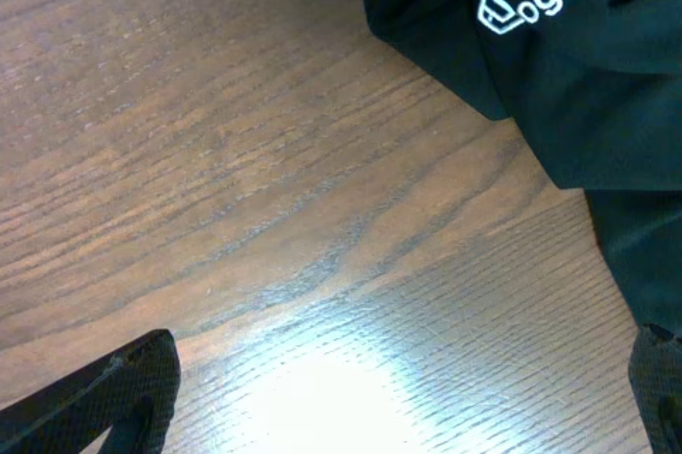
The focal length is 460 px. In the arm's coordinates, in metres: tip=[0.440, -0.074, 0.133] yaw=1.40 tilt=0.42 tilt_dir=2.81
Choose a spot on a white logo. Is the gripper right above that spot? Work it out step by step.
White logo: pixel (500, 17)
Going straight down, the gripper lands at: (381, 262)
Error right in the image ≈ 0.050 m
Error up in the image ≈ 0.113 m
Image right, in the arm's axes = (cos(yaw), sin(yaw)) = (cos(1.40), sin(1.40)) = (0.170, 0.985)
Image up, in the arm's axes = (-sin(yaw), cos(yaw)) = (-0.985, 0.170)
Move = error right × image right + error up × image up = 0.050 × (0.170, 0.985) + 0.113 × (-0.985, 0.170) = (-0.103, 0.068) m
Target = tip + move = (0.440, -0.074) + (-0.103, 0.068) = (0.337, -0.006) m
Distance to move = √((-0.103)² + 0.068²) = 0.123 m
Lined up (within 0.02 m)? 0.123 ≥ 0.02, so no
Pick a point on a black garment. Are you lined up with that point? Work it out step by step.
Black garment: pixel (674, 88)
Going straight down, the gripper lands at: (381, 262)
Error right in the image ≈ 0.131 m
Error up in the image ≈ 0.084 m
Image right, in the arm's axes = (cos(yaw), sin(yaw)) = (cos(1.40), sin(1.40)) = (0.170, 0.985)
Image up, in the arm's axes = (-sin(yaw), cos(yaw)) = (-0.985, 0.170)
Move = error right × image right + error up × image up = 0.131 × (0.170, 0.985) + 0.084 × (-0.985, 0.170) = (-0.060, 0.143) m
Target = tip + move = (0.440, -0.074) + (-0.060, 0.143) = (0.380, 0.069) m
Distance to move = √((-0.060)² + 0.143²) = 0.155 m
Lined up (within 0.02 m)? 0.155 ≥ 0.02, so no
